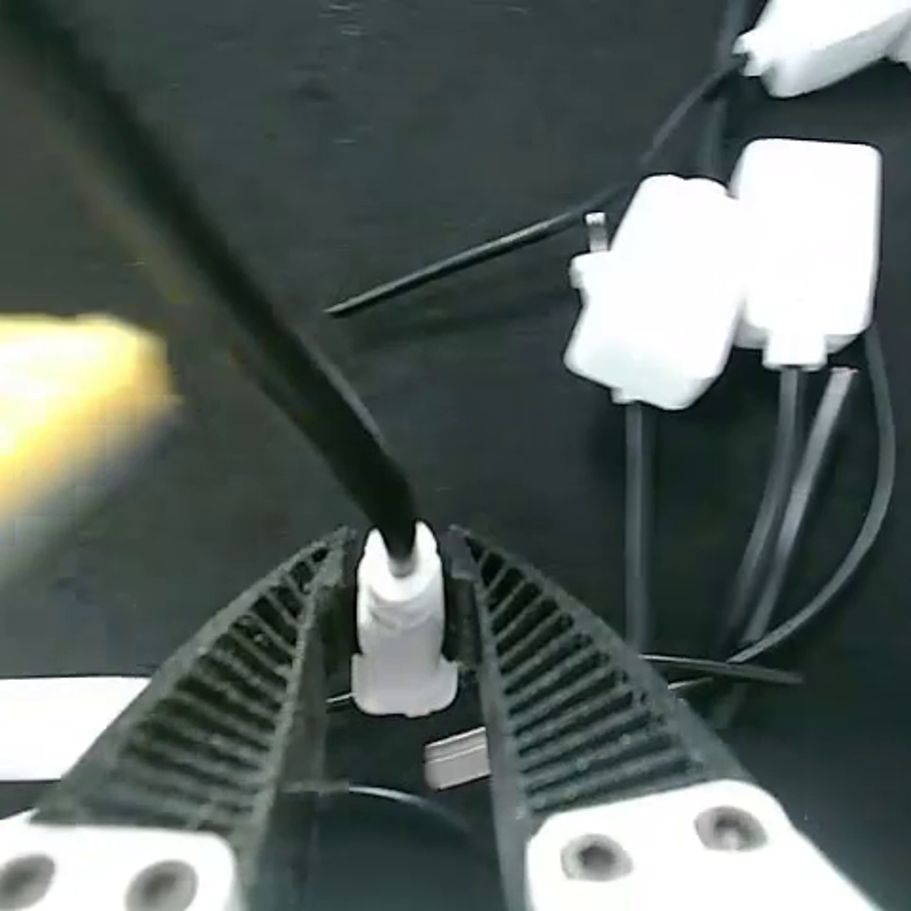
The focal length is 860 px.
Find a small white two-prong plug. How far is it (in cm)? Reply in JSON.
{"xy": [401, 640], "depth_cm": 12.2}
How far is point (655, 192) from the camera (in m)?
0.199
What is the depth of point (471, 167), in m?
0.240
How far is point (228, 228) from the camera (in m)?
0.242
